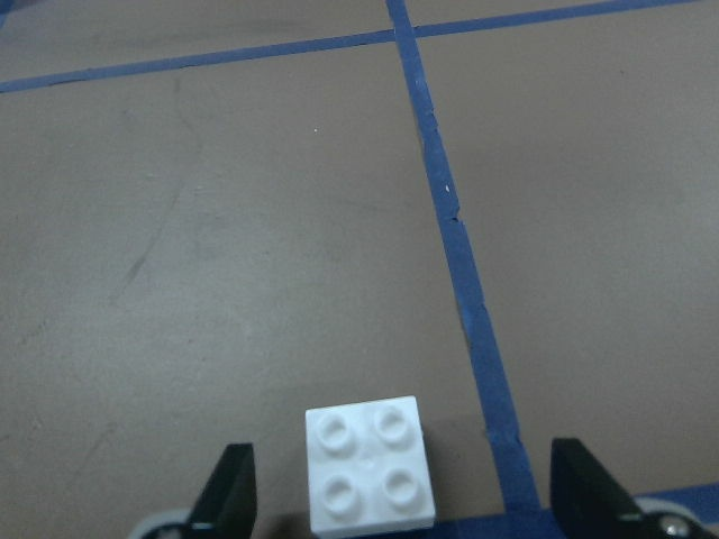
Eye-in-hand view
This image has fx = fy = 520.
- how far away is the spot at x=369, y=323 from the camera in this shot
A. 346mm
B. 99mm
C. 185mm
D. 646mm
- C. 185mm
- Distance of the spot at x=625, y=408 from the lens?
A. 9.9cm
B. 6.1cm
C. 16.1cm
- C. 16.1cm
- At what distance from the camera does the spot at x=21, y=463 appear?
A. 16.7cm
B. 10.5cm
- A. 16.7cm
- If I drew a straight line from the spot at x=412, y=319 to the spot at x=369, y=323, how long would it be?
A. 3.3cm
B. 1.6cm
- B. 1.6cm
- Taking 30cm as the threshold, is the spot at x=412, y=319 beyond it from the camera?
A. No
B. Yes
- A. No
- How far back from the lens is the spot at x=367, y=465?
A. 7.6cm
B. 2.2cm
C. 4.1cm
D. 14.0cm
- D. 14.0cm
